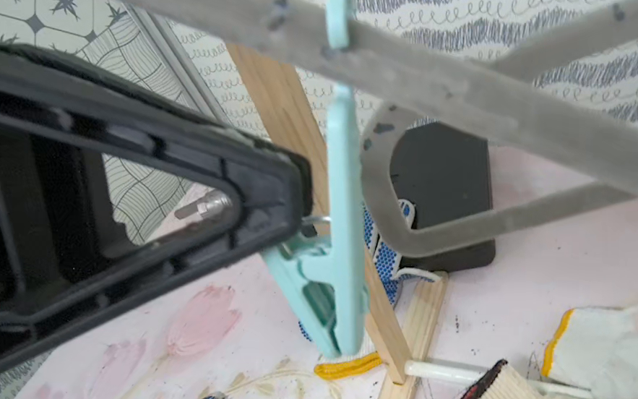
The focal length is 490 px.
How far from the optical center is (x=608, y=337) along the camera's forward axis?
13.93 inches

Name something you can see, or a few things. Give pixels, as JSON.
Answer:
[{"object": "hanger bar", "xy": [503, 89]}]

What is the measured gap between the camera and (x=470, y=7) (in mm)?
567

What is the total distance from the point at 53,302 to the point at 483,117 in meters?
0.097

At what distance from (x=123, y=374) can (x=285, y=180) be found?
61.7 cm

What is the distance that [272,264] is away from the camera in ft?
0.375

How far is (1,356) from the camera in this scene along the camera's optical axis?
0.356ft

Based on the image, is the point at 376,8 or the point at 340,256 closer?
the point at 340,256

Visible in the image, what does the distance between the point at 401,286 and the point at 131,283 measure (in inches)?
17.15

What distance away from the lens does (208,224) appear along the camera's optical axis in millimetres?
111

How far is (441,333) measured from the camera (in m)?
0.459

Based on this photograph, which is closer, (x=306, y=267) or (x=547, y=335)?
(x=306, y=267)

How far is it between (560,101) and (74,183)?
0.112m

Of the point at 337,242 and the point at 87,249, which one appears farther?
the point at 87,249

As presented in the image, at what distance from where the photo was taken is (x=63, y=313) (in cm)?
11.0

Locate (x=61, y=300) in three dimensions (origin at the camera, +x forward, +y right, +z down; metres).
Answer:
(0.109, -0.055, 0.021)

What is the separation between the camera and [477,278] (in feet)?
1.593

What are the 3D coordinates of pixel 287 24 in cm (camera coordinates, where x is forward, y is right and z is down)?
(9.6, -0.5, -2.9)
